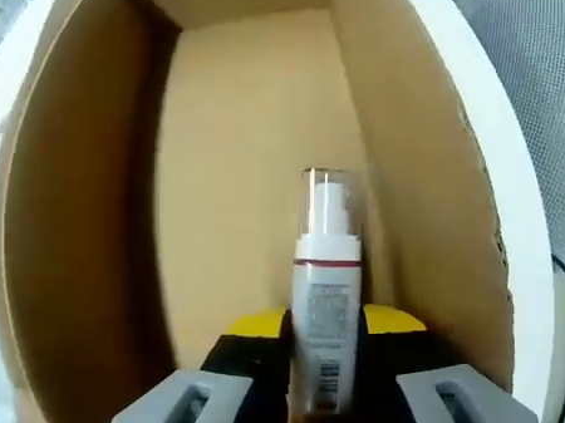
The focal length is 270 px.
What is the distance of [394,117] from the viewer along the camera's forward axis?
0.295 feet

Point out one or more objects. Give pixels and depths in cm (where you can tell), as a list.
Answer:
- open shoe box (77, 206)
- white spray bottle (325, 305): 9.8 cm

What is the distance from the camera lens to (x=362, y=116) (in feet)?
0.436

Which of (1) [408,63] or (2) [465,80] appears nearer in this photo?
(1) [408,63]

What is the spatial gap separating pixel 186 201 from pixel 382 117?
11.1 centimetres

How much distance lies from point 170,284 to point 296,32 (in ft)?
0.605

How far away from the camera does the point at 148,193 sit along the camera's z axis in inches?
5.75

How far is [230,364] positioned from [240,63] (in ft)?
0.556

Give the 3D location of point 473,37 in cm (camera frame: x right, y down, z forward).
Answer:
(16.6, -15.7, 15.2)

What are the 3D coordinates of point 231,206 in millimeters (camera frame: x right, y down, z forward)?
(-27, -2, 140)

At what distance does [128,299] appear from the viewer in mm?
129

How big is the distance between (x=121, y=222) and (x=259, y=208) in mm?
84

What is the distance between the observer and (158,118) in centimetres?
15.6

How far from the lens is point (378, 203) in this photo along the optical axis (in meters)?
0.128

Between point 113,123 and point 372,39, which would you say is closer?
point 372,39

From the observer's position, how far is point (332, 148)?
13.9cm

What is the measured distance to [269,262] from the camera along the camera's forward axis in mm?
132
